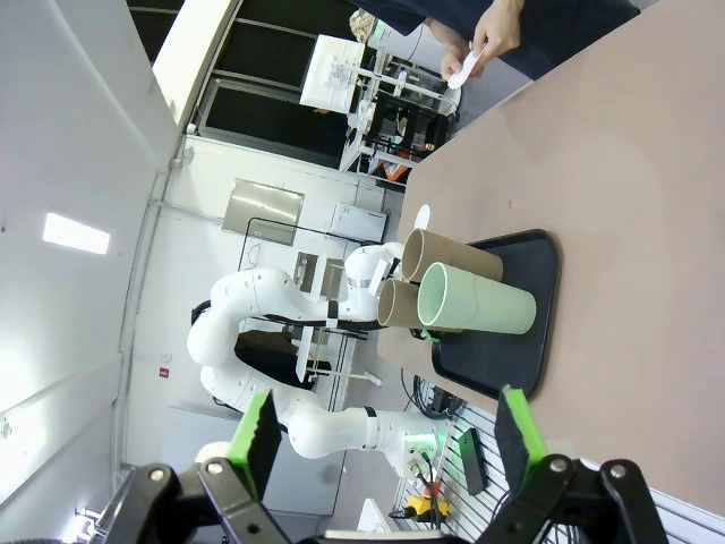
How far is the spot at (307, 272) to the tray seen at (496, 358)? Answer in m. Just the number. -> 3.848
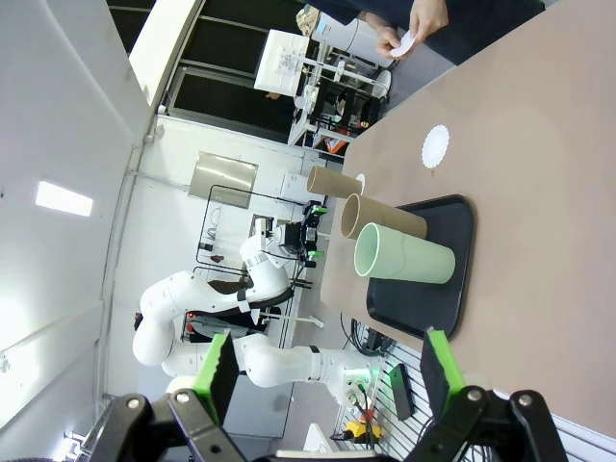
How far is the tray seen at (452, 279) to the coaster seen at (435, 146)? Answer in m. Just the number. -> 0.297
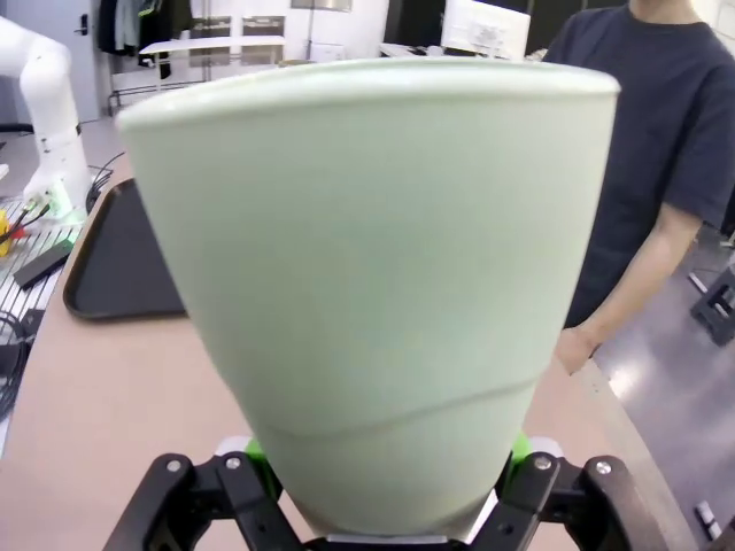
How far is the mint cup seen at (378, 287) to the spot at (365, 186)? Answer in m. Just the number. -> 0.014
